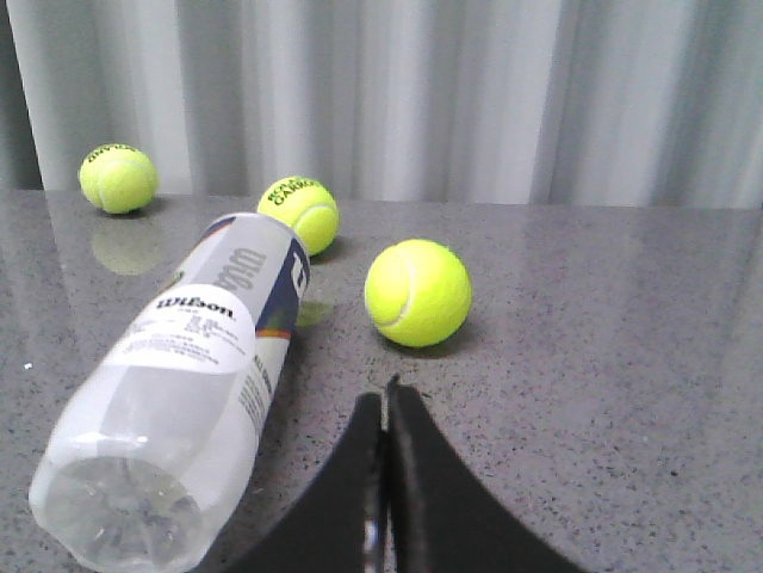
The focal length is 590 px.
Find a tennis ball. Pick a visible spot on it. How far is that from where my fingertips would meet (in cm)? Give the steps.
Where the fingertips would meet: at (392, 434), depth ≈ 11.7 cm
Tennis ball: at (417, 281), depth ≈ 34.7 cm
Ahead = object depth - fingertip depth = 34.7 - 11.7 = 23.0 cm
Right of the fingertips ≈ 2.1 cm
Down from the fingertips ≈ -2.7 cm
Distance = √(ahead² + right² + down²) = √(23.0² + 2.1² + (-2.7)²) = 23.3 cm
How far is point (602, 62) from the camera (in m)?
0.634
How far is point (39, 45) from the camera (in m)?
0.588
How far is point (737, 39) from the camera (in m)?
0.627
